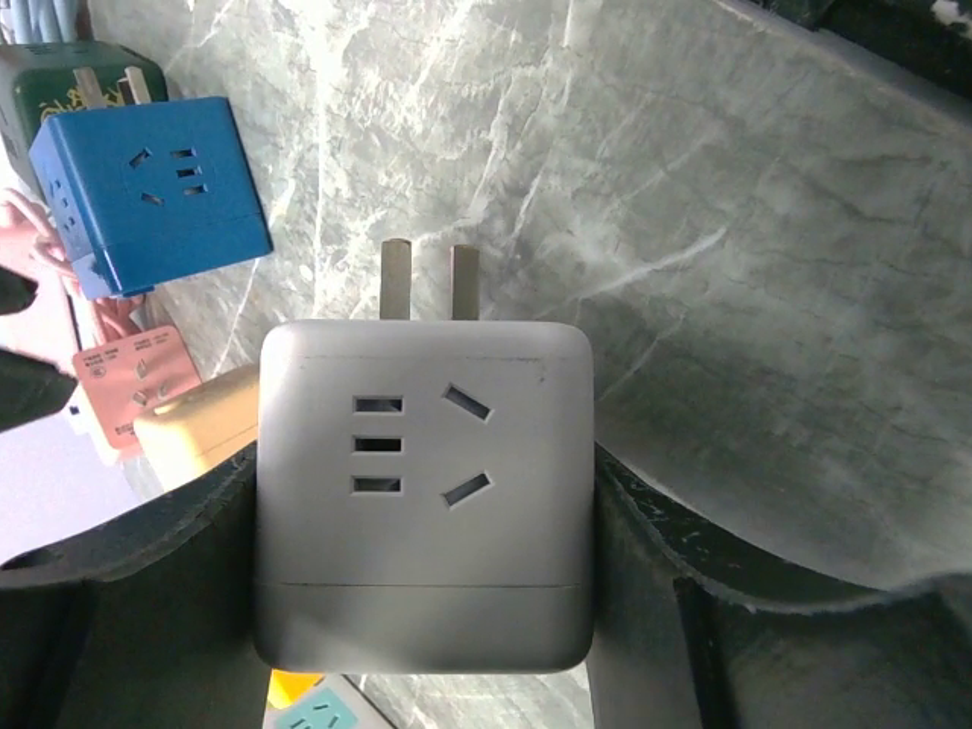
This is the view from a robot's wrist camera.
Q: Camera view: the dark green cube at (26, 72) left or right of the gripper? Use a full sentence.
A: To reach the dark green cube at (26, 72), the hand has to go left.
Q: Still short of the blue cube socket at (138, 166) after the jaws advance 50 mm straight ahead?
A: yes
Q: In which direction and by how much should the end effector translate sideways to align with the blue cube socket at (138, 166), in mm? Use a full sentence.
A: Taken left-right from the claw, the blue cube socket at (138, 166) is located 105 mm left.
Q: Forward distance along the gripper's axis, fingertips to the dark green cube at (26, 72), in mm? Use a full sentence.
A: The remaining forward travel before the fingers are even with the dark green cube at (26, 72) is 159 mm.
